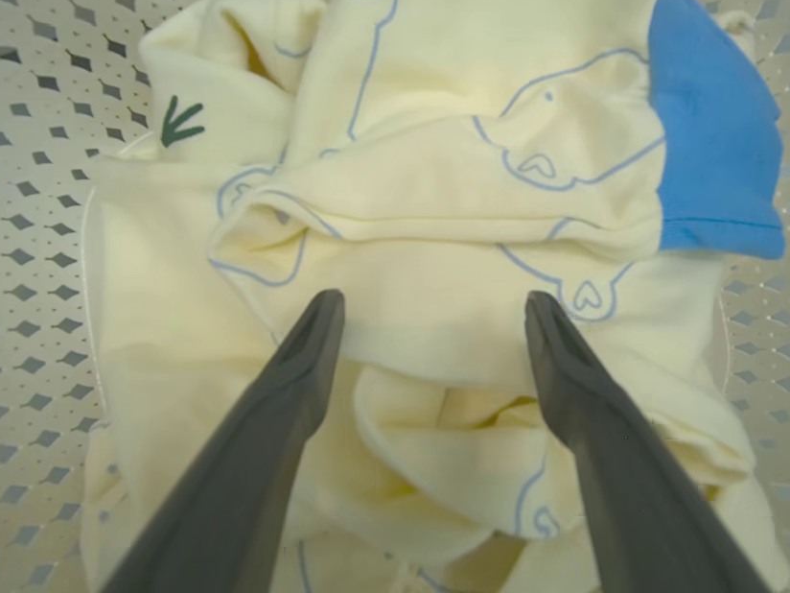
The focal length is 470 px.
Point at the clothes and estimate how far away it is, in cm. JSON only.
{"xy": [438, 191], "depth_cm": 11.2}
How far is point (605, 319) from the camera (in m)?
0.116
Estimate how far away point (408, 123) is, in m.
0.131
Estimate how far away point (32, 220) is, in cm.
14.2
